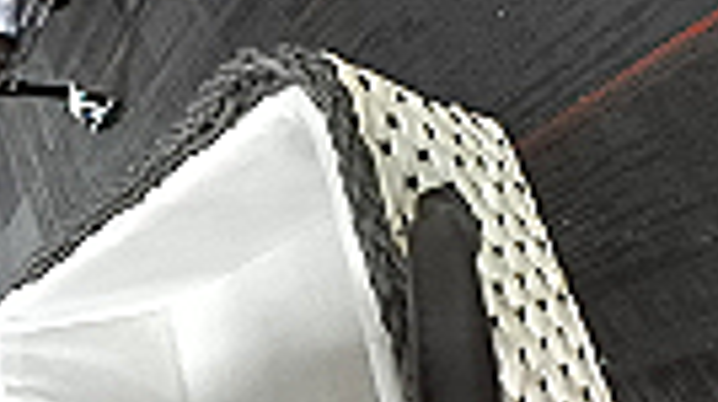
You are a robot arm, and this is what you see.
How far away from the viewer does the dark carpet floor at x=693, y=233 sit? Tell me briefly.
Its depth is about 0.422 m.

Tell me the distance between the camera and the spot at x=581, y=61. Tell me briefly.
0.464 m, roughly.

delta depth the spot at x=66, y=120 vs the spot at x=586, y=61? Tell me briefly.
Roughly 0.631 m farther from the camera.

Give the depth of the spot at x=40, y=8 relative to the camera. Tell me briefly.
Estimated at 0.722 m.

Along the viewing direction, how far away is the spot at x=227, y=8? Tell me briefly.
0.753 m.

